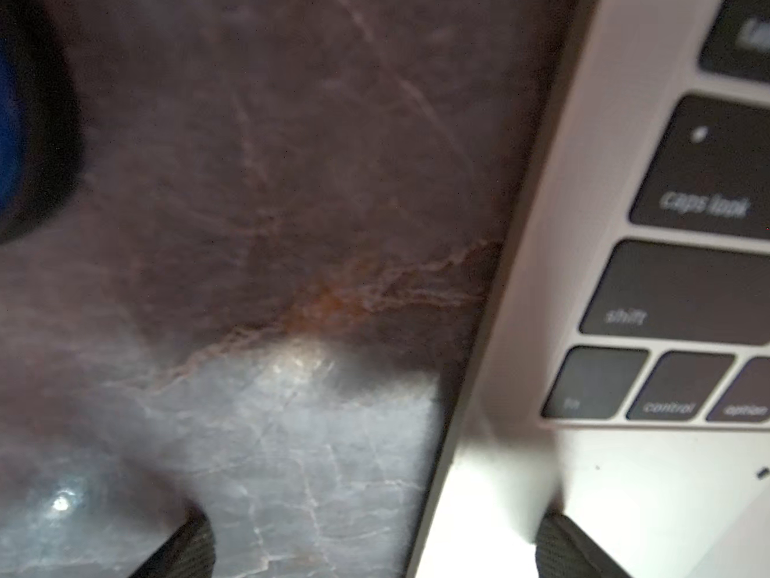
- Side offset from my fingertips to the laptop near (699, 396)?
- 6.5 cm right.
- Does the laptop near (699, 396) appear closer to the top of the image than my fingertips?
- Yes.
